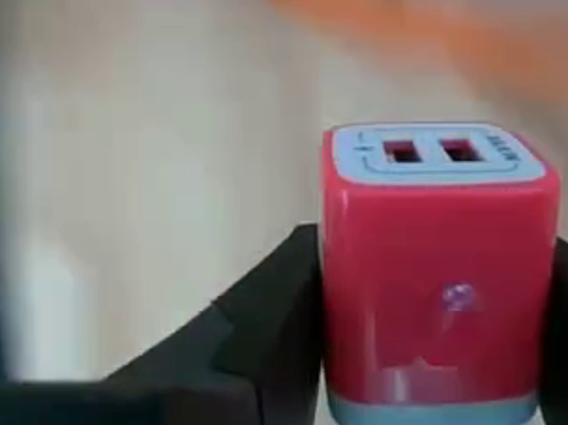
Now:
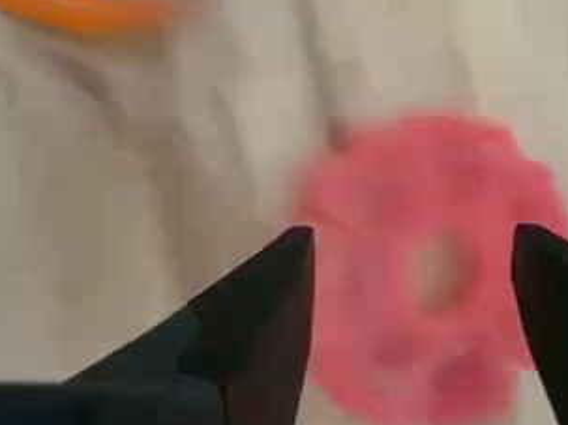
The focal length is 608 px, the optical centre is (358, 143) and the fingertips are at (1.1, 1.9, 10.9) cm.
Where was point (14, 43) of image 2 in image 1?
[477, 90]
